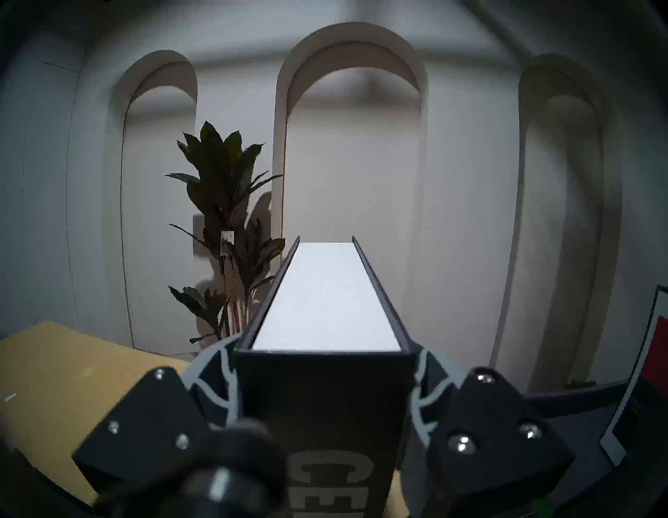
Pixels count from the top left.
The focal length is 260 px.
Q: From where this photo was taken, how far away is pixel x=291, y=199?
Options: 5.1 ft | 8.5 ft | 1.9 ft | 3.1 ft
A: 5.1 ft
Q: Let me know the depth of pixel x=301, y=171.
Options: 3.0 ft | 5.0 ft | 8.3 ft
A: 5.0 ft
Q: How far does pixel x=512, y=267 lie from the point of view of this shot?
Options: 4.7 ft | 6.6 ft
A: 4.7 ft
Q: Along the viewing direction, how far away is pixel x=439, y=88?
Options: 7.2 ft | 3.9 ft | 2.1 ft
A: 3.9 ft
